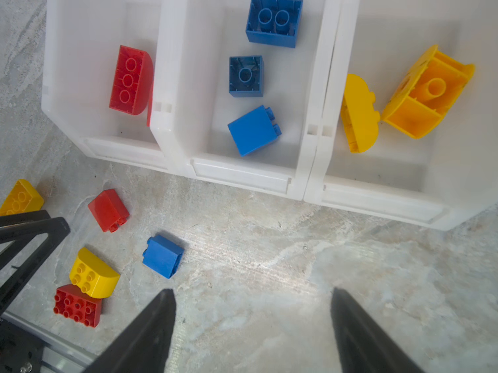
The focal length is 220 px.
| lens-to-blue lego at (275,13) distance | 8.3 in |
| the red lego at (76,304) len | 2.4 in |
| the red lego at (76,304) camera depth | 11.1 in |
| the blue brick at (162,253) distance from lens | 10.2 in |
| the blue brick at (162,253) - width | 1.6 in |
